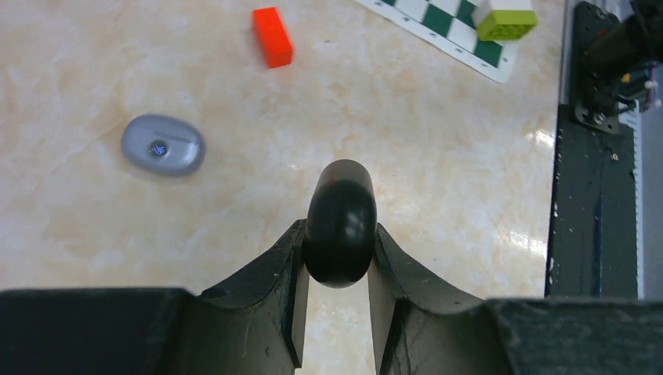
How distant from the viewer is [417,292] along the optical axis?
2.93 inches

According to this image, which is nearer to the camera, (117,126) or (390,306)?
(390,306)

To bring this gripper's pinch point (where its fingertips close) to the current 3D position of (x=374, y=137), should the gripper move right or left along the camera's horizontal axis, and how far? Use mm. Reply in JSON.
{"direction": "right", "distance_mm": 38}

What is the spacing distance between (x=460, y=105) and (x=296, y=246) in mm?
340

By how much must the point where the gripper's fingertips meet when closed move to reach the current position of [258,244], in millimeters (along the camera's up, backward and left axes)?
(-30, -147, 69)

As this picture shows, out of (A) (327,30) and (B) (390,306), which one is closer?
(B) (390,306)

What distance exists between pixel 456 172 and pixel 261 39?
242mm

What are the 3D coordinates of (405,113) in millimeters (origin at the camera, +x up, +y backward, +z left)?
(80, -367, -74)

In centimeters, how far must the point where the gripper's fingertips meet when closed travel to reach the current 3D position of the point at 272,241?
16.4

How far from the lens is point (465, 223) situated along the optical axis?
1.164ft

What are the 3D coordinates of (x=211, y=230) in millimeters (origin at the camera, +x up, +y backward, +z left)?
(-37, -289, 108)

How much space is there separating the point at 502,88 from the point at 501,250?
0.649ft

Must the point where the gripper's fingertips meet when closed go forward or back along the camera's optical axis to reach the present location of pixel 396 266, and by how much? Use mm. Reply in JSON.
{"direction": "back", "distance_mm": 57}

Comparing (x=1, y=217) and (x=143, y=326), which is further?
(x=1, y=217)

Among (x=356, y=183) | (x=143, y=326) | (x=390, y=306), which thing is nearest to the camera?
(x=143, y=326)

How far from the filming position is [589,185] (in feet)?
1.34

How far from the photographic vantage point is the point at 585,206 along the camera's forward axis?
15.71 inches

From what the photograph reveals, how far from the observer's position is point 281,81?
0.34m

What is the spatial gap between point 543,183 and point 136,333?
0.45m

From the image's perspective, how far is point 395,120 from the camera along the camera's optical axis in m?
0.36

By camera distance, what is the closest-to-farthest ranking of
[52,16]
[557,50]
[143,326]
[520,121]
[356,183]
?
1. [143,326]
2. [356,183]
3. [52,16]
4. [520,121]
5. [557,50]

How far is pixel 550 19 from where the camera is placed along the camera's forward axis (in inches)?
18.36

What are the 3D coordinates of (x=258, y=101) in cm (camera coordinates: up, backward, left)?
(8.3, -32.7, 7.6)

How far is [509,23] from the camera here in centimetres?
39.7

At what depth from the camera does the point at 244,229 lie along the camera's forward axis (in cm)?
29.6

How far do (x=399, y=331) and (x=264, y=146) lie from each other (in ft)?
0.89

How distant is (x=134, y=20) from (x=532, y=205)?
45.5 centimetres
